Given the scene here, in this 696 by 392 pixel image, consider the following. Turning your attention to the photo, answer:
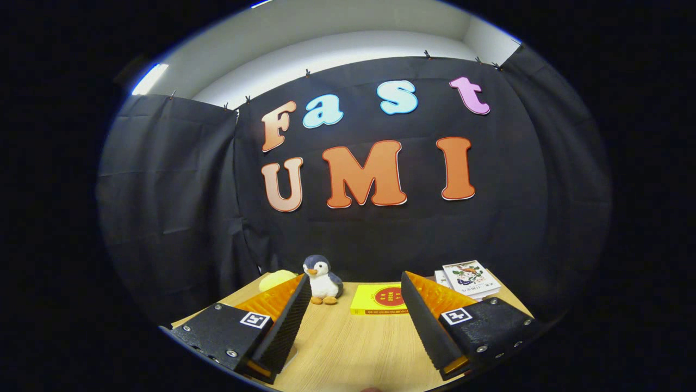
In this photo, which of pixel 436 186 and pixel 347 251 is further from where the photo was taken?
pixel 347 251

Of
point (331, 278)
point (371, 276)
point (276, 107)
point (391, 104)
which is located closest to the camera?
point (331, 278)

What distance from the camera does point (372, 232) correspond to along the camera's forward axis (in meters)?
0.771

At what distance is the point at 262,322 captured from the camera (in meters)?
0.061

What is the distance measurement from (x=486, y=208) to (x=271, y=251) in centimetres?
122.4

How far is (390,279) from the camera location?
762 millimetres

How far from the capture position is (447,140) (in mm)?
621

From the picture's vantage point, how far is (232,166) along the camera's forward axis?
3.373 feet

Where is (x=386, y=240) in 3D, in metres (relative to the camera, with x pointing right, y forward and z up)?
(0.140, 0.753, -0.185)

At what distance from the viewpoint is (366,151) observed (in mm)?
741

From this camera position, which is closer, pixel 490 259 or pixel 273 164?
pixel 490 259

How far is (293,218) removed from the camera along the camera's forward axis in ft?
3.007

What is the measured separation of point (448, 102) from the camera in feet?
1.931

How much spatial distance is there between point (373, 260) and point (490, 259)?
0.556 meters

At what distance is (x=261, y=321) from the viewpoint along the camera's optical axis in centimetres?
6.2

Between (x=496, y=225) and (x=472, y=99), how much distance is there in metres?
0.656

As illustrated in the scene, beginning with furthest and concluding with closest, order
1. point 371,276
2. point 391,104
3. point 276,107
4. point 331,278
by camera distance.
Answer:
point 276,107 > point 371,276 > point 391,104 > point 331,278

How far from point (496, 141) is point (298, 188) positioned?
3.227ft

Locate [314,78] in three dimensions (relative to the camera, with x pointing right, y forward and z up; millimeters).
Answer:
(-236, 793, 848)

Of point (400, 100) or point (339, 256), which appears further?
point (339, 256)

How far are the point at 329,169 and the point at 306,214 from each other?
289 mm

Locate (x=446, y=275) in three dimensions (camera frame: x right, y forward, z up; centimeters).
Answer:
(32.1, 51.7, -29.1)

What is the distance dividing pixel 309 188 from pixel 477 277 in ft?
2.740
